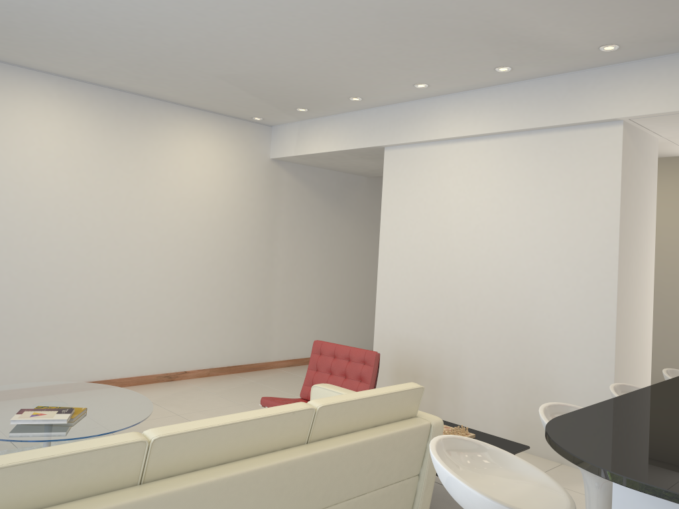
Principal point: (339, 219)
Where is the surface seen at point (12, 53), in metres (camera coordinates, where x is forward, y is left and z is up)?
(5.25, 2.92, 1.49)

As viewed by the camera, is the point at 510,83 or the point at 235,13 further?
the point at 510,83

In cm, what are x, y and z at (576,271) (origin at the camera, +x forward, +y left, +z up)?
(477, -193, -42)

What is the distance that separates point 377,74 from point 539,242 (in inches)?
80.2

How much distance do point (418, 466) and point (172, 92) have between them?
471 cm

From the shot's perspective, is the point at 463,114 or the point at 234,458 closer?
the point at 234,458

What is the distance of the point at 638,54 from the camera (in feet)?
14.3

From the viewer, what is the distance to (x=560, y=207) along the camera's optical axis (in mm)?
4912

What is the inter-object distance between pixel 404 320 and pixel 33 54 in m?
4.29

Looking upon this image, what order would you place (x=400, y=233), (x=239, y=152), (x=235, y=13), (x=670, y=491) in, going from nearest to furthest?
1. (x=670, y=491)
2. (x=235, y=13)
3. (x=400, y=233)
4. (x=239, y=152)

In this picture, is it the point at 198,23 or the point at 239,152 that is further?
the point at 239,152

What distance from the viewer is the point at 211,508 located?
2187 mm

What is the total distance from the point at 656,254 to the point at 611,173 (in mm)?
3560

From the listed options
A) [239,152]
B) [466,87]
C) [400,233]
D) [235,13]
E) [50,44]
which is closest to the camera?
[235,13]

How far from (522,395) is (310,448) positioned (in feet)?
9.94

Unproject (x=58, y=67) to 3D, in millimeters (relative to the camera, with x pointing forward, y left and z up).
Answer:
(5624, 2690, 1456)

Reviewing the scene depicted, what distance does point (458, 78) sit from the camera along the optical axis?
17.1ft

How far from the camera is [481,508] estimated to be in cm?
164

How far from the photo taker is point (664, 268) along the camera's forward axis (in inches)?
293

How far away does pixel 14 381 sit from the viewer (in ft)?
18.4

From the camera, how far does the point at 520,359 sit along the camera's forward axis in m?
5.06

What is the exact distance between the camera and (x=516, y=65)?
4.78 metres

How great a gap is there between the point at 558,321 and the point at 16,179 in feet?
16.7
